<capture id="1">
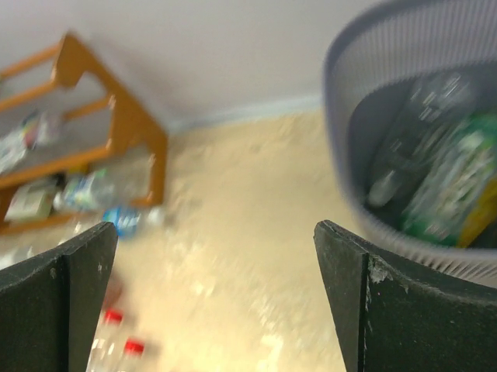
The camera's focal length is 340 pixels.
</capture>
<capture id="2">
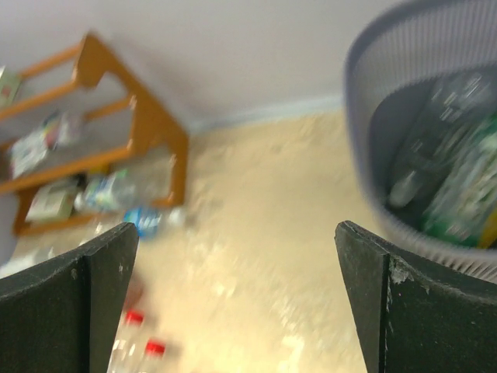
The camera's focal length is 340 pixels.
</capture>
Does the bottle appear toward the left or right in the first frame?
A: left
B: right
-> B
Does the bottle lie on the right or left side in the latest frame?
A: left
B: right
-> B
